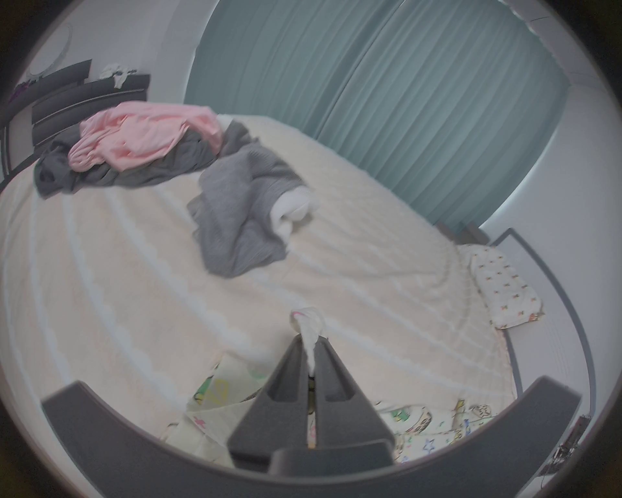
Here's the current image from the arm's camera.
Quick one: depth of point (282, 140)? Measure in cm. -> approximately 67.5 centimetres
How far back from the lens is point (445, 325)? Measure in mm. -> approximately 317 millimetres
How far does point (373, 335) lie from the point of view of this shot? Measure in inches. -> approximately 8.6 inches
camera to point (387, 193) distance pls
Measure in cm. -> approximately 90.2 centimetres
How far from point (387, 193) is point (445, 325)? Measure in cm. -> approximately 78.4 centimetres
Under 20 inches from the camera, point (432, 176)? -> no
